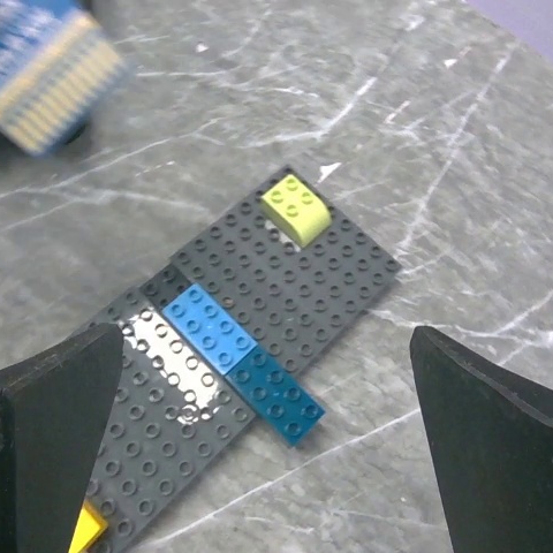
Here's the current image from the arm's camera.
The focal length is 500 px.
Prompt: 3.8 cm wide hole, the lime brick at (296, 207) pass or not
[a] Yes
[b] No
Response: [b]

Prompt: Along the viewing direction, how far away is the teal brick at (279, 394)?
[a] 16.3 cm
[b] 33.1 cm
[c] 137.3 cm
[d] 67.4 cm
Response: [b]

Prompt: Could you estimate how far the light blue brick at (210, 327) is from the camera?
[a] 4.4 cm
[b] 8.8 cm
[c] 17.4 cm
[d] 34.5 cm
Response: [d]

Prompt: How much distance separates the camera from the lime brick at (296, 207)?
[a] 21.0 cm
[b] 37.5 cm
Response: [b]

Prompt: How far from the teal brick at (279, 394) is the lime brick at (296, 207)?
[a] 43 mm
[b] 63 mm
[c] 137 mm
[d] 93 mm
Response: [c]

